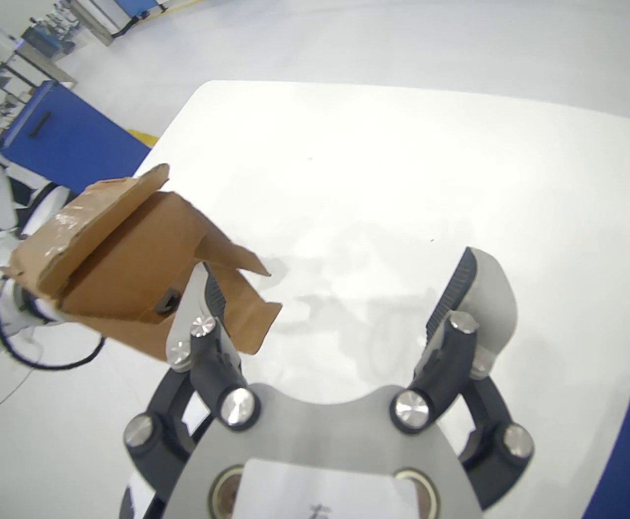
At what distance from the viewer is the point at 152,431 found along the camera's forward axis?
0.208ft

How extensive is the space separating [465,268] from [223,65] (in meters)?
2.840

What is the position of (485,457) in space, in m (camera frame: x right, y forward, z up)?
(0.045, 0.062, -0.058)

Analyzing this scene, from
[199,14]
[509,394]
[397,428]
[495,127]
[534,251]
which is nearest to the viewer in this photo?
[397,428]

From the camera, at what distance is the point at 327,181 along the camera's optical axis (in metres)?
0.395

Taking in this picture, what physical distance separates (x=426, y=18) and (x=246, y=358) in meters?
2.127

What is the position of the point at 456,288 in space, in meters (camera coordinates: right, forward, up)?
(0.052, 0.093, -0.016)

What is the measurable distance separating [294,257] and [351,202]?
0.121 m

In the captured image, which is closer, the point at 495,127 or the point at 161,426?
the point at 161,426

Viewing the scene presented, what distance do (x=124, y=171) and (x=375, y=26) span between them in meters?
1.871

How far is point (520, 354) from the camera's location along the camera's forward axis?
234 mm

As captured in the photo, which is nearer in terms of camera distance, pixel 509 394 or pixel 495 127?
pixel 509 394

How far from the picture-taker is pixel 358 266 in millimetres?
325

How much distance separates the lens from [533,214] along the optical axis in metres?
0.275

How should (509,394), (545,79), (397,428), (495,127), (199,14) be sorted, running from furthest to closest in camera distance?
(199,14) > (545,79) > (495,127) > (509,394) > (397,428)

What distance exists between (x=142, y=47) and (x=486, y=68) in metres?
4.648

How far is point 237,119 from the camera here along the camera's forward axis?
21.73 inches

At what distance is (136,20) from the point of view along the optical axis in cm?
389.2

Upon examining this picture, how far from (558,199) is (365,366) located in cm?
30.0

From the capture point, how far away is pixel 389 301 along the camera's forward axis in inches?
11.64

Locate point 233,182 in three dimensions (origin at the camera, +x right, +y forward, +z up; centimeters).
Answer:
(-18.2, 47.6, 13.4)

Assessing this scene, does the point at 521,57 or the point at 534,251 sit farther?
the point at 521,57

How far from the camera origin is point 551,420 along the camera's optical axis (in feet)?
0.678
